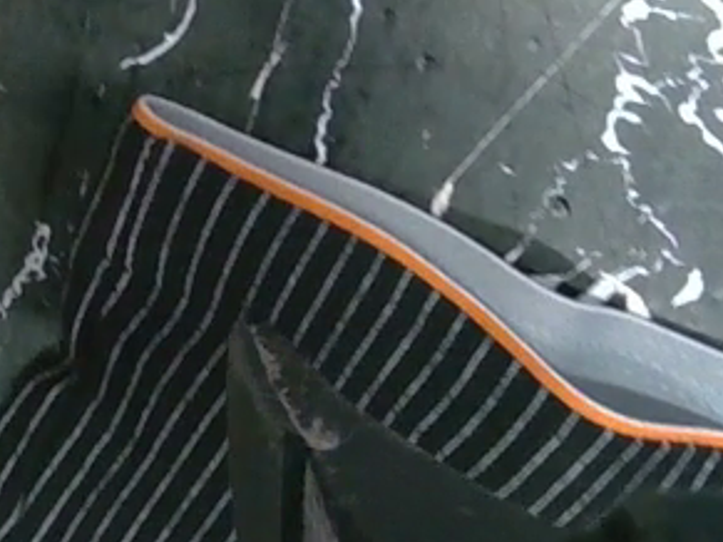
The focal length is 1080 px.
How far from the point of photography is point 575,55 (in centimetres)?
16.5

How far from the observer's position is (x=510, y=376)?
176mm

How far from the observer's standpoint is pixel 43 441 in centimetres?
18.6

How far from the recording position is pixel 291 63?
16.6 cm

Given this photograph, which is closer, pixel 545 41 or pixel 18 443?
pixel 545 41

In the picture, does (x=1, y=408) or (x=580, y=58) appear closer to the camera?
(x=580, y=58)

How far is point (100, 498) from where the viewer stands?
18.9cm

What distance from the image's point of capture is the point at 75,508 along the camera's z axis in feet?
0.623

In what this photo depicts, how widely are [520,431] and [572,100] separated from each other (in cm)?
5.2

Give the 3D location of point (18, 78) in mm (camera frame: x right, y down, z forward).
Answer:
(-56, -31, 168)

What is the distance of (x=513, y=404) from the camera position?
0.583ft

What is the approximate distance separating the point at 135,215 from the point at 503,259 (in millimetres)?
59

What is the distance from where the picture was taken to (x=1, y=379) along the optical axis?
185 mm

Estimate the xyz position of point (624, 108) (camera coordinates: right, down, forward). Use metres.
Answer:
(0.038, -0.024, 0.168)

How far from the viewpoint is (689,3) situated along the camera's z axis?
163 millimetres

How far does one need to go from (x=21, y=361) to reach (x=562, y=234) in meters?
0.093

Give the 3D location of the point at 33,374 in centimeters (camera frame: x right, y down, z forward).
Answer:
(-5.8, 1.8, 18.4)

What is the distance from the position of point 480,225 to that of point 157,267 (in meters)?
0.052

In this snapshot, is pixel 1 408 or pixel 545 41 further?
pixel 1 408

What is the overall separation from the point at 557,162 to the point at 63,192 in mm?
78

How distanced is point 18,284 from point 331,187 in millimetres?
57
